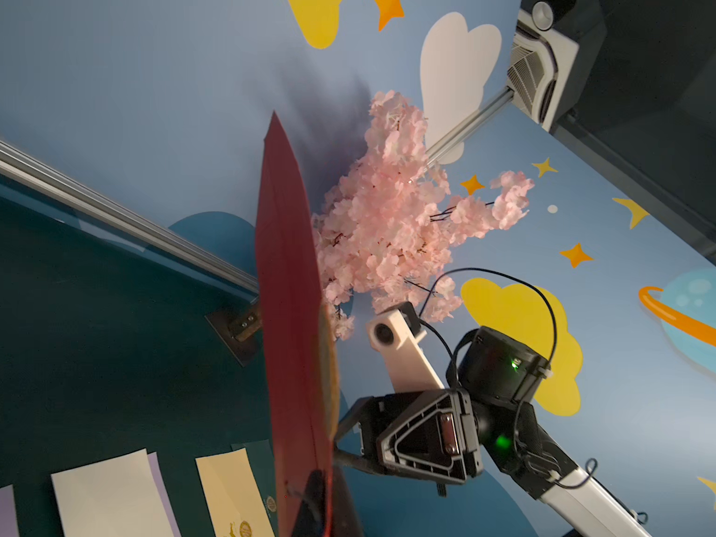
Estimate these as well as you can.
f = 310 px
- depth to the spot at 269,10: 465 mm
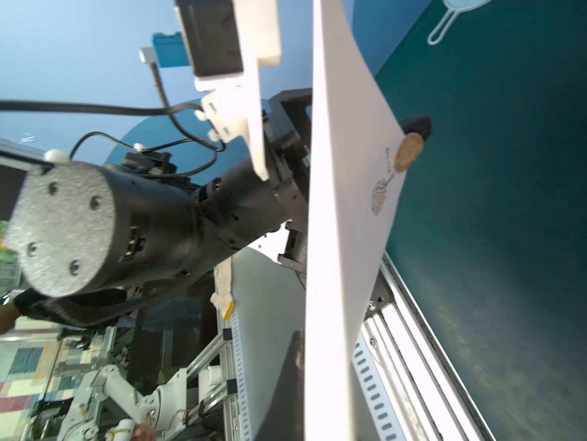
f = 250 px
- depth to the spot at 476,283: 308 mm
